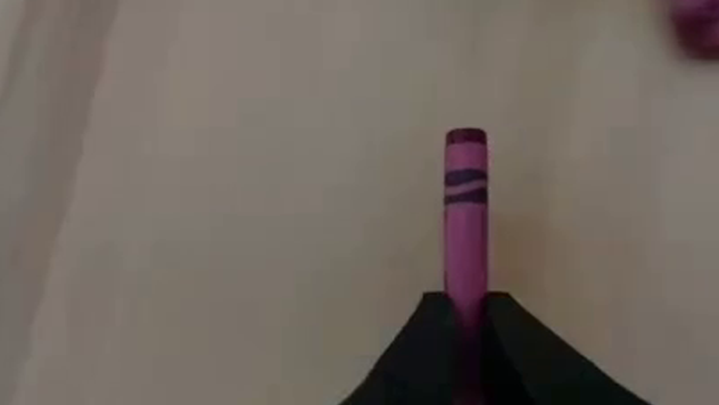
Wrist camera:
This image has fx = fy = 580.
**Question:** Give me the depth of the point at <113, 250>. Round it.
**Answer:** 6 inches from the camera.

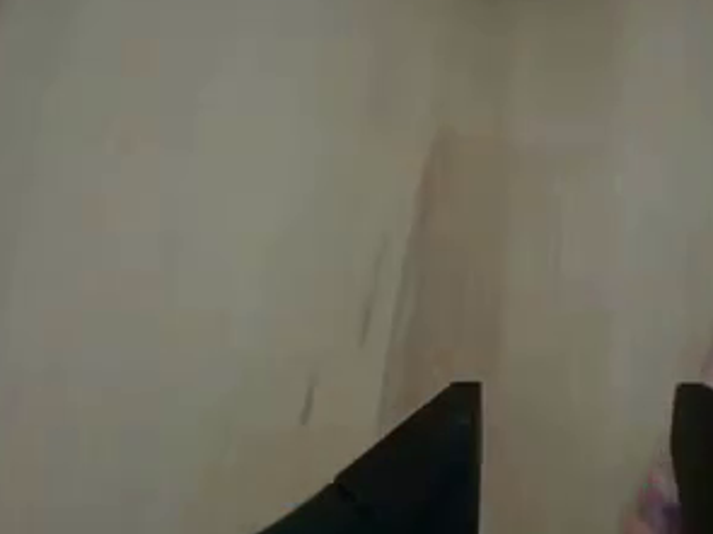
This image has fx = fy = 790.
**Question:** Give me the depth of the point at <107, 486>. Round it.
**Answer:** 7 inches from the camera.

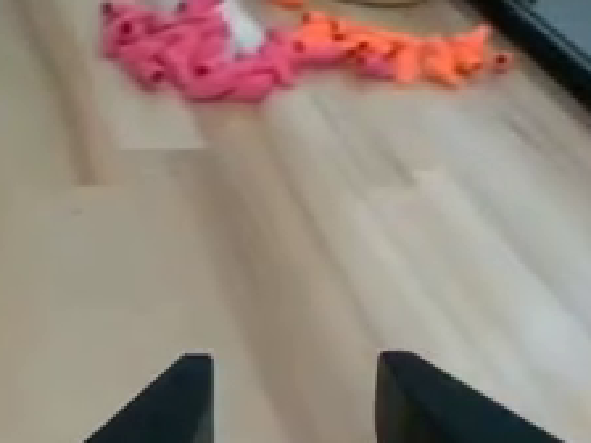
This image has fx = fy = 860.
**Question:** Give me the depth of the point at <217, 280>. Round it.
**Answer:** 12 inches from the camera.

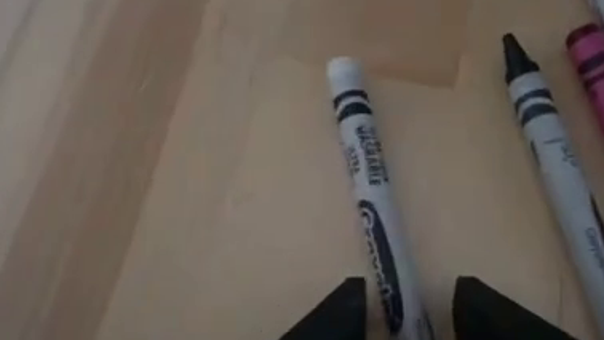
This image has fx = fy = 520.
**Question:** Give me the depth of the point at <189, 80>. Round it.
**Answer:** 5 inches from the camera.

